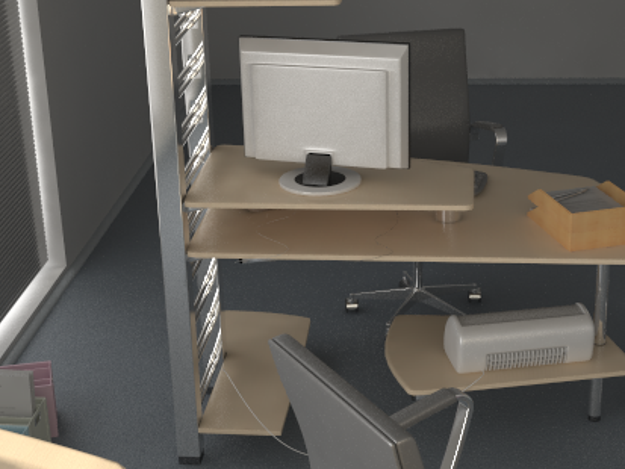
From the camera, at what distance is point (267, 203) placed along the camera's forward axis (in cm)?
387

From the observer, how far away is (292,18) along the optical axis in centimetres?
833

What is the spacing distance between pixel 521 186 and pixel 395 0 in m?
4.03

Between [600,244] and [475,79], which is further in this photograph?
[475,79]

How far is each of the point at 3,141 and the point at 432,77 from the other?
64.7 inches

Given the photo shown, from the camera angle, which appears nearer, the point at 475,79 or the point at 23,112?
the point at 23,112

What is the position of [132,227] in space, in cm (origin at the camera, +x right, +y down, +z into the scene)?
(-84, -3, 621)

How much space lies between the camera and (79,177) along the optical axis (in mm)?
5848

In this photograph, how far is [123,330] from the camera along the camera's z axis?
17.0 feet

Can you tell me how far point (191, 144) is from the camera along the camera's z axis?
434 cm

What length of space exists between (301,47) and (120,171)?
9.10 feet

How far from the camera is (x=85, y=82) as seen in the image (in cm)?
593

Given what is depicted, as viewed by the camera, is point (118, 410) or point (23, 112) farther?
point (23, 112)

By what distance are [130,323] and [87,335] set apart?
19cm

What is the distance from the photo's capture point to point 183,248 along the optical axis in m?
3.96

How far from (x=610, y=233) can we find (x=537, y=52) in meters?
4.51

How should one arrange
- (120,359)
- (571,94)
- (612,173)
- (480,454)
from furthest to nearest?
(571,94), (612,173), (120,359), (480,454)

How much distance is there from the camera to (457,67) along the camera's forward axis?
202 inches

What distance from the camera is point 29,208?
17.7ft

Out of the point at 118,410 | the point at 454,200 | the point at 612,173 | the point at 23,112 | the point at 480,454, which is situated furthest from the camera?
the point at 612,173

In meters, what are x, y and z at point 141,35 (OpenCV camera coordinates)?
(-0.88, -1.02, 6.93)

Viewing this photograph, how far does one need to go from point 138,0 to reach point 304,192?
3.25 m

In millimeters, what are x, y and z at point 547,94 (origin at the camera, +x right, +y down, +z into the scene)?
(1395, -831, 8057)
